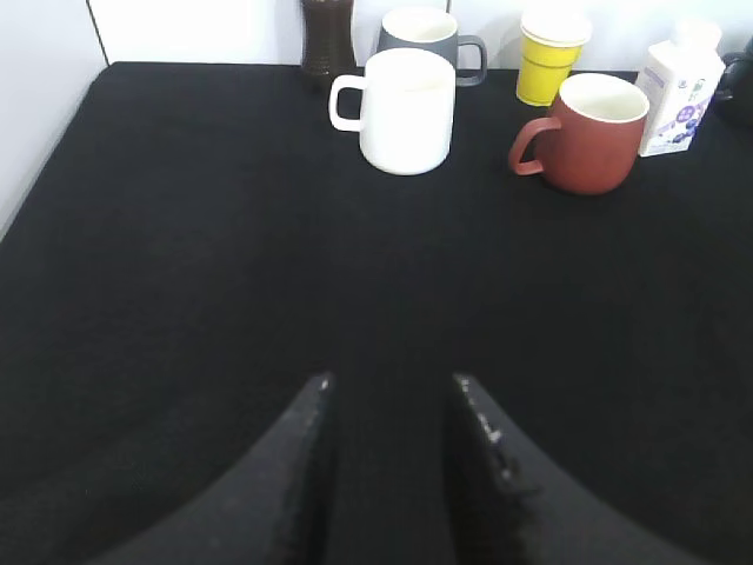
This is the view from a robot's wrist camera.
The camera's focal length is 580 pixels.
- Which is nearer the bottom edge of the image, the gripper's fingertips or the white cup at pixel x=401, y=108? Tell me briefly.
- The gripper's fingertips are closer to the bottom edge than the white cup at pixel x=401, y=108.
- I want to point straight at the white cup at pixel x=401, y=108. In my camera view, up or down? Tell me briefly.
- That's a move up.
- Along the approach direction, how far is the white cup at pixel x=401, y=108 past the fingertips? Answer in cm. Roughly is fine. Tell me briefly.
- I'd say 40cm.
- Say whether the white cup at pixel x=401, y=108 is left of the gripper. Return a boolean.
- False
